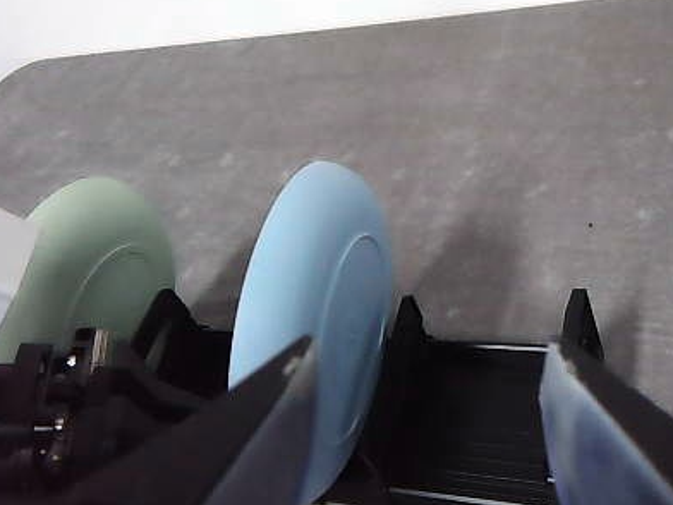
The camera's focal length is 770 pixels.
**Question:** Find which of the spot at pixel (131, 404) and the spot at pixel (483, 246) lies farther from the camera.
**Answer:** the spot at pixel (483, 246)

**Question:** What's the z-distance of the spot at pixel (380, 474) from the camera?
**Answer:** 18.4 in

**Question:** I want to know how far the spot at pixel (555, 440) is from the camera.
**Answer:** 4.7 in

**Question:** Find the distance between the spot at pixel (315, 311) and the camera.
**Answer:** 14.2 in

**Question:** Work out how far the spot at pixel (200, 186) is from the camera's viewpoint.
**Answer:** 30.4 in

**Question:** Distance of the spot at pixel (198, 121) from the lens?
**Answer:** 33.3 in

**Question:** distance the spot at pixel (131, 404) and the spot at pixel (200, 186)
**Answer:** 17.1 in

